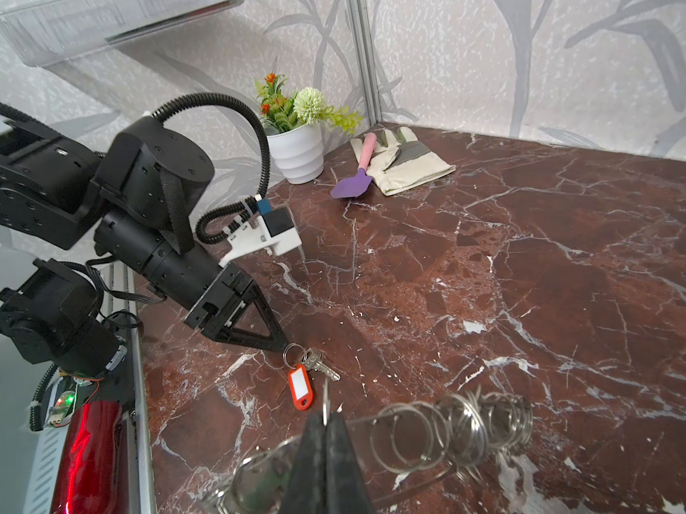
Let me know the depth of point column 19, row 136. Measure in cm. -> 21.7
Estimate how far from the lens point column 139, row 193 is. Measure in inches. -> 8.7
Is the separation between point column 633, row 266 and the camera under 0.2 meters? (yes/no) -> No
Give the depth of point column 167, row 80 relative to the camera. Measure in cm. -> 56.4
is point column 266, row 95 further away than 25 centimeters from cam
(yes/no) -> Yes
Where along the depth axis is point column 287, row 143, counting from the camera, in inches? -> 23.2
